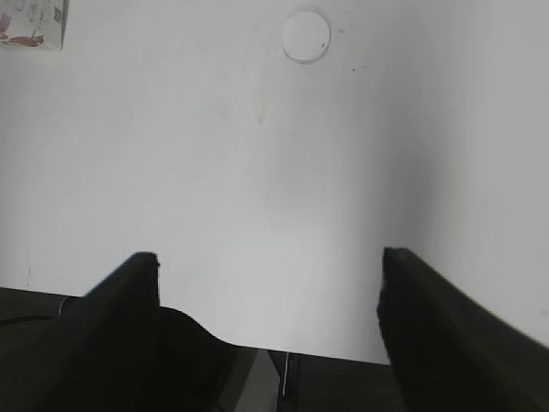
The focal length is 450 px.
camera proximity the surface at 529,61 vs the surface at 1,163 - The surface at 529,61.
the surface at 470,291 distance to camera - 356 millimeters.
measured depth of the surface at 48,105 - 385 millimeters.
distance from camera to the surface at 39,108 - 386 millimeters.
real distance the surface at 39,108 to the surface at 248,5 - 198 millimeters.
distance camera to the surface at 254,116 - 366 millimeters.
